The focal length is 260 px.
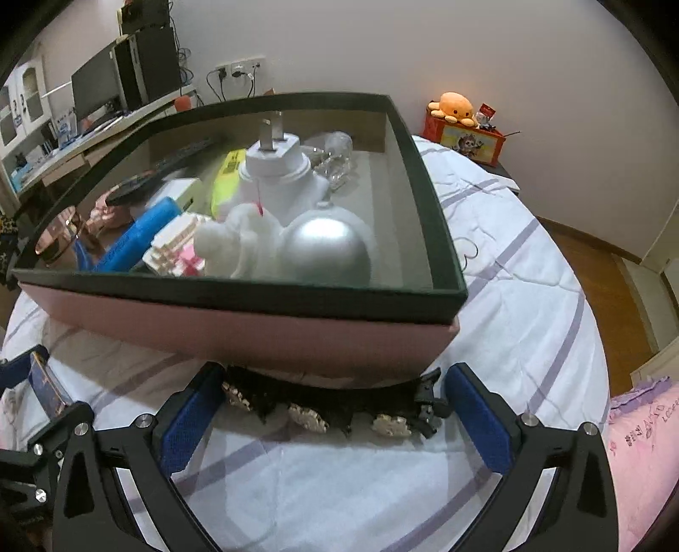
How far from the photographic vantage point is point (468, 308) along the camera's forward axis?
0.398ft

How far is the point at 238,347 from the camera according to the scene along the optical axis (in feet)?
0.288

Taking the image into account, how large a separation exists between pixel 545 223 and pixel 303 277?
1868 mm

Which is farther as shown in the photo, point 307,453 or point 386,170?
point 386,170

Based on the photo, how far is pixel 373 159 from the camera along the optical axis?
208mm

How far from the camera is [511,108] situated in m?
0.789

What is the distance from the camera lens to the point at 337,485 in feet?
0.253

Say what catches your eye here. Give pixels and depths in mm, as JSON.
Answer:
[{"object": "white plug adapter", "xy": [278, 174], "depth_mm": 108}, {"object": "orange plush octopus", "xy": [455, 106], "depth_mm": 726}, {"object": "silver ball", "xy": [324, 251], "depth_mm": 87}, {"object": "red box", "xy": [467, 142], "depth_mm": 826}]

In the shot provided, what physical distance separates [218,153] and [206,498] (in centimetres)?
27.4

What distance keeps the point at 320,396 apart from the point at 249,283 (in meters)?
0.053

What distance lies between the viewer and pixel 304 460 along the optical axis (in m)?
0.083

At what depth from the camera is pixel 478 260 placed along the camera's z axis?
5.53 inches

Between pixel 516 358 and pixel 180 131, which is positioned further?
pixel 180 131

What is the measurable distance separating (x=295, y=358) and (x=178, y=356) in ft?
0.208

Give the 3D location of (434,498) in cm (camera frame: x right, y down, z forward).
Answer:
(3.8, 7.8, 7.0)

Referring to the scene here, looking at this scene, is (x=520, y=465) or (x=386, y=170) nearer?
(x=520, y=465)

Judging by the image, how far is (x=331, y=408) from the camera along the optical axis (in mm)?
88

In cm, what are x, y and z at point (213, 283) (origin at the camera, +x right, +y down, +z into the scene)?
(-3.1, -0.2, 6.2)
